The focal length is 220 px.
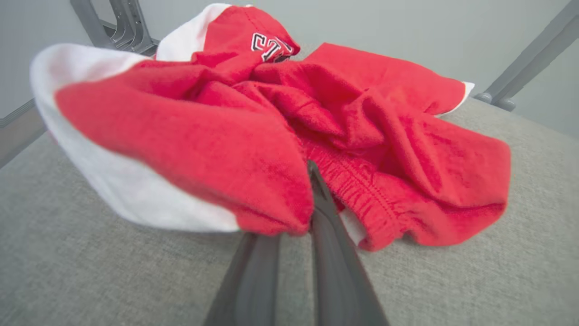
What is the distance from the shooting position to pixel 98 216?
11.6 cm

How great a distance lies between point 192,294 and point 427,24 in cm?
58.1

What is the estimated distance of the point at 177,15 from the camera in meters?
0.61

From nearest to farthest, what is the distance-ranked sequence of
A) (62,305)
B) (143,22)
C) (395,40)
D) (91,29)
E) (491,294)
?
1. (62,305)
2. (491,294)
3. (395,40)
4. (91,29)
5. (143,22)

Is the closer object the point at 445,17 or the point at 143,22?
the point at 445,17

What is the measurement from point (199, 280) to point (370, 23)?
55.7 cm

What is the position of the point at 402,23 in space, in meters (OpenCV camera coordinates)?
(0.240, -0.280, 0.456)

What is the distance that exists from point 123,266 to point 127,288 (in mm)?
10

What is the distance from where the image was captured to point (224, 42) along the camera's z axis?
14.7 centimetres

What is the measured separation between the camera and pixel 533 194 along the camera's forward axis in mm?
157

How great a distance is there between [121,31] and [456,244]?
0.88m

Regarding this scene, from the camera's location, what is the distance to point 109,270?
10.1 cm

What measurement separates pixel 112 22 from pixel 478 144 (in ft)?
2.90

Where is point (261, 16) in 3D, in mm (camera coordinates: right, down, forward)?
(-20, -103, 160)

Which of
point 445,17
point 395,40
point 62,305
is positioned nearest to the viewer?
point 62,305

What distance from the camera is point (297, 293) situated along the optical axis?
10.4 cm

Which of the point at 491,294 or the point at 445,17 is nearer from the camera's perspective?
the point at 491,294

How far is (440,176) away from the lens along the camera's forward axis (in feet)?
0.37

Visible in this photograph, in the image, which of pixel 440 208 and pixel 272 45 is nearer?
pixel 440 208

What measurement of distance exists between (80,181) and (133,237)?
2.15 inches

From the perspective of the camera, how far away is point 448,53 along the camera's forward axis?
0.47m

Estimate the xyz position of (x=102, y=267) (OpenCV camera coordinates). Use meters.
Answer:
(-0.090, 0.054, 0.102)

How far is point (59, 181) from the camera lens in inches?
4.98
